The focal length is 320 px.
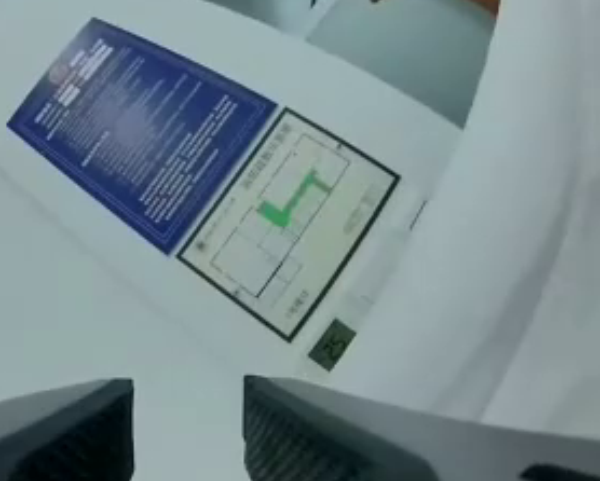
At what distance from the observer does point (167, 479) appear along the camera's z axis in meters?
0.43

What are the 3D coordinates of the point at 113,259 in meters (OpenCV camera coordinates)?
(-0.288, 0.034, 0.453)

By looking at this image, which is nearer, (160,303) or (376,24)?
(160,303)

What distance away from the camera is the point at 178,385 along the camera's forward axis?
447 millimetres

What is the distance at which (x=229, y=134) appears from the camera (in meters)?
0.49

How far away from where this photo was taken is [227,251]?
18.62 inches

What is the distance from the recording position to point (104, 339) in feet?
1.45

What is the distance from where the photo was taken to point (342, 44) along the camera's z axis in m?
0.96

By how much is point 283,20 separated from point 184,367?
1089 millimetres

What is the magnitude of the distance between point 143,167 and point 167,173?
0.04 meters

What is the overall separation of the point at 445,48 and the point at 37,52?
117.8 centimetres

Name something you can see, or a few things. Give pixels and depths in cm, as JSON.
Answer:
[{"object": "blue wall poster", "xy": [141, 134], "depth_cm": 47.7}]

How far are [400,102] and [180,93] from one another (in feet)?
1.21

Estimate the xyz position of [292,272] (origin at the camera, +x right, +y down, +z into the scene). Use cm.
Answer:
(-1.0, 4.7, 48.0)

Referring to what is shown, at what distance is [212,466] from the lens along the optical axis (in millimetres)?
441

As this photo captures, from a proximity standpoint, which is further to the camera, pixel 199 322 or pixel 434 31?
pixel 434 31

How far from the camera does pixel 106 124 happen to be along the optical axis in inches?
18.63

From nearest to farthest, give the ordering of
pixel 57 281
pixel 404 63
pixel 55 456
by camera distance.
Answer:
1. pixel 55 456
2. pixel 57 281
3. pixel 404 63
